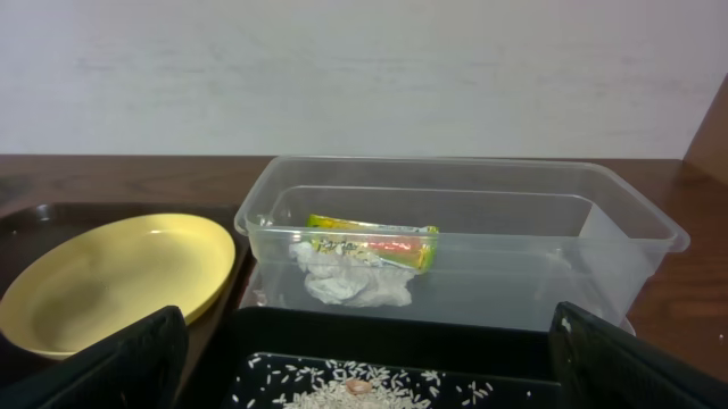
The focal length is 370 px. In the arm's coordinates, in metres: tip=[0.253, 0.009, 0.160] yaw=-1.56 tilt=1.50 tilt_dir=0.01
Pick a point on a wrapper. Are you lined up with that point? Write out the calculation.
Wrapper: pixel (370, 240)
Spot straight below the gripper: below the picture
Error right in the picture: about 0.005 m
Error up in the picture: about 0.150 m
Picture right, in the arm's axes = (cos(yaw), sin(yaw)) = (cos(-1.56), sin(-1.56)) = (0.011, -1.000)
Picture up, in the arm's axes = (-sin(yaw), cos(yaw)) = (1.000, 0.011)
Move = error right * picture right + error up * picture up = 0.005 * (0.011, -1.000) + 0.150 * (1.000, 0.011) = (0.150, -0.003) m
Goal = tip + move = (0.253, 0.009) + (0.150, -0.003) = (0.403, 0.006) m
Length of the move = sqrt(0.150^2 + (-0.003)^2) = 0.150 m
Lined up (within 0.02 m)? 0.150 >= 0.02, so no
